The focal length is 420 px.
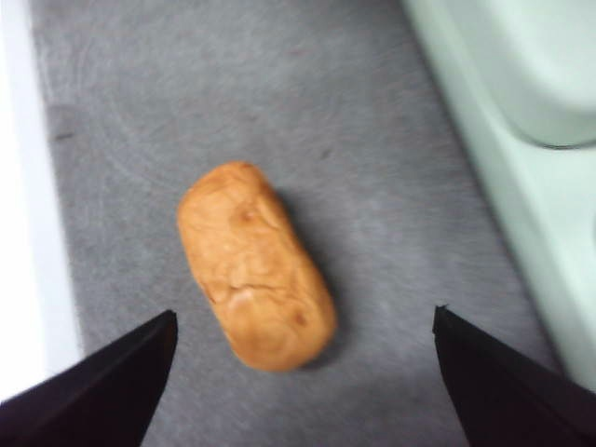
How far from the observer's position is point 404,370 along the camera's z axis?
0.202m

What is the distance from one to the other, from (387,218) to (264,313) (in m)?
0.094

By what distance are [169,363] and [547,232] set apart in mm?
149

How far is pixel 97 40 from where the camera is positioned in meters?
0.252

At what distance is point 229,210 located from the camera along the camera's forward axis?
174mm

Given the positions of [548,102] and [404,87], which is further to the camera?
[404,87]

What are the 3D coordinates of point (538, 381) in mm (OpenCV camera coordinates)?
(45, 31, 81)

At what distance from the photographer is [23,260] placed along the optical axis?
21.1cm

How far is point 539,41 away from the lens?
0.159 metres

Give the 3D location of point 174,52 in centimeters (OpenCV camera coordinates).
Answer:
(-7.8, -10.1, 25.1)

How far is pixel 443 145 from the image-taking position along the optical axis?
0.239 meters

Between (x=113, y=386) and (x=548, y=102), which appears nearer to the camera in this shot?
(x=113, y=386)

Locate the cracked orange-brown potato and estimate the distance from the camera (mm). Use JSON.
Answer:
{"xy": [256, 265], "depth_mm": 166}

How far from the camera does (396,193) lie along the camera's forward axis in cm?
22.9

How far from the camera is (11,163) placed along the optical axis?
22.7cm

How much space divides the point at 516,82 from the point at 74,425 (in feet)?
0.588

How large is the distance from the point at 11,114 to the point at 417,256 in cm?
23.7

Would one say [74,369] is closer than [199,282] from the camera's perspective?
Yes
